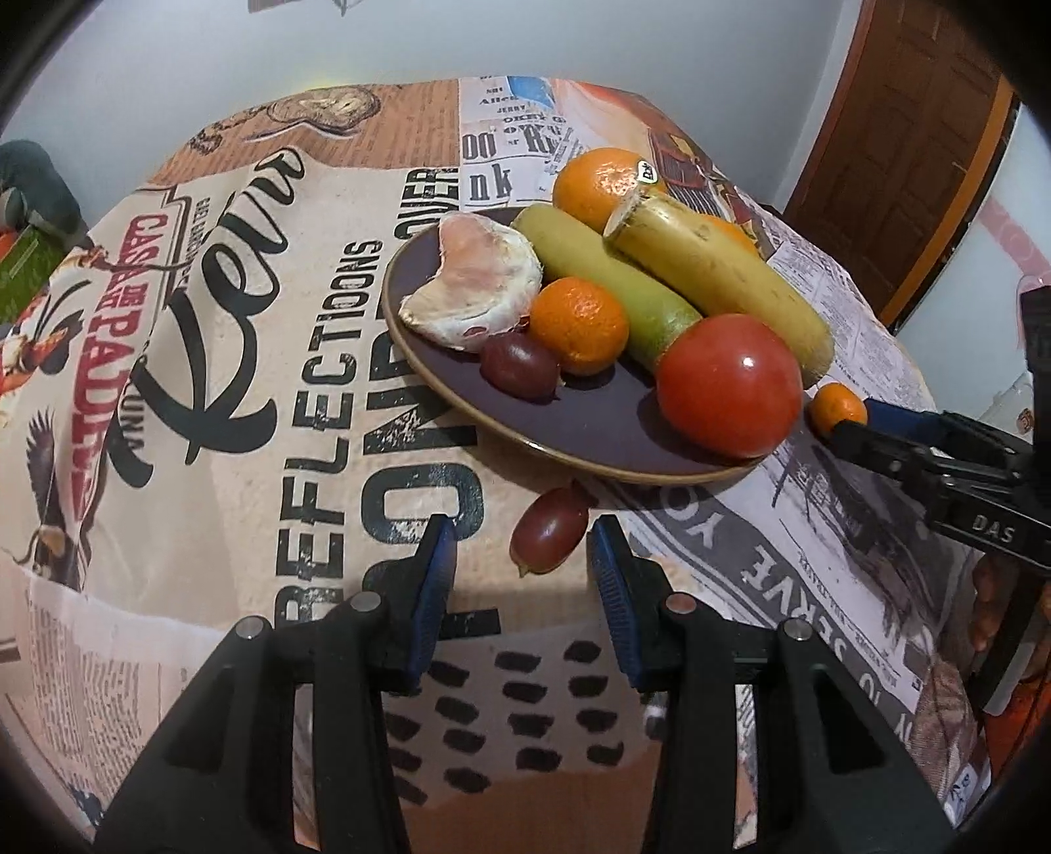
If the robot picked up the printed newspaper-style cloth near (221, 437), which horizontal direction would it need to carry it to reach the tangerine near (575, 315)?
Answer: Right.
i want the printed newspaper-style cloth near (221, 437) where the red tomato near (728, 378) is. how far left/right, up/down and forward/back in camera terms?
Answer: Right 7.1 in, up 0.7 in, back 0.8 in.
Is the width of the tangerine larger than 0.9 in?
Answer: Yes.
